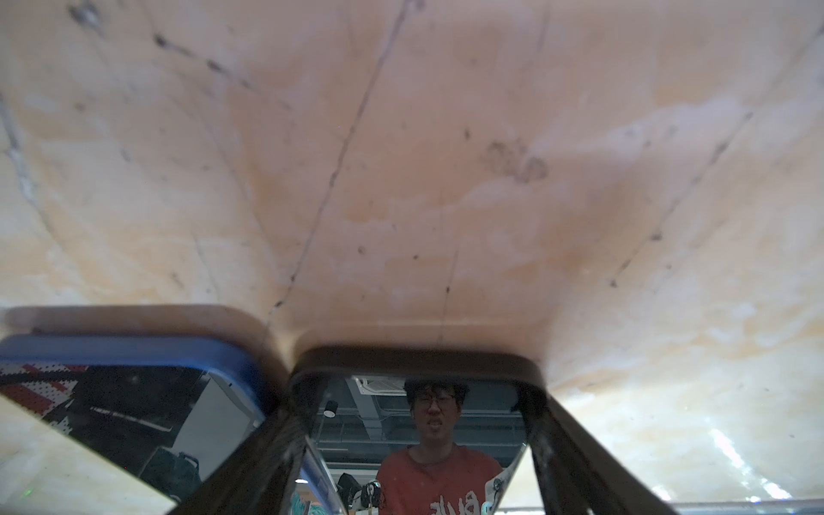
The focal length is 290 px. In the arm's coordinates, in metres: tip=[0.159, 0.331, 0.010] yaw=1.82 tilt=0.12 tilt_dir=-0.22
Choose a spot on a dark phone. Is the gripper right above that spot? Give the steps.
Dark phone: pixel (482, 401)
Spot straight below the gripper: (414, 416)
Gap right in the picture ~ 0.019 m
Gap up in the picture ~ 0.012 m
Picture right, in the arm's axes = (cos(yaw), sin(yaw)) = (cos(1.82), sin(1.82)) = (-0.247, 0.969)
Picture up, in the arm's axes = (-sin(yaw), cos(yaw)) = (-0.969, -0.247)
Move = gap right * picture right + gap up * picture up = 0.019 * (-0.247, 0.969) + 0.012 * (-0.969, -0.247) = (-0.016, 0.015) m
New position = tip + move = (0.159, 0.331) + (-0.016, 0.015) = (0.143, 0.346) m
Distance to move = sqrt((-0.016)**2 + 0.015**2) = 0.022 m
Lined up (within 0.02 m)? 0.022 >= 0.02, so no
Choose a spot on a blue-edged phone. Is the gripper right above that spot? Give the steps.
Blue-edged phone: pixel (133, 392)
Spot straight below the gripper: (414, 416)
Gap right in the picture ~ -0.079 m
Gap up in the picture ~ 0.019 m
Picture right, in the arm's axes = (cos(yaw), sin(yaw)) = (cos(1.82), sin(1.82)) = (-0.247, 0.969)
Picture up, in the arm's axes = (-sin(yaw), cos(yaw)) = (-0.969, -0.247)
Move = gap right * picture right + gap up * picture up = -0.079 * (-0.247, 0.969) + 0.019 * (-0.969, -0.247) = (0.001, -0.081) m
New position = tip + move = (0.159, 0.331) + (0.001, -0.081) = (0.160, 0.250) m
Distance to move = sqrt(0.001**2 + (-0.081)**2) = 0.081 m
Lined up (within 0.02 m)? 0.081 >= 0.02, so no
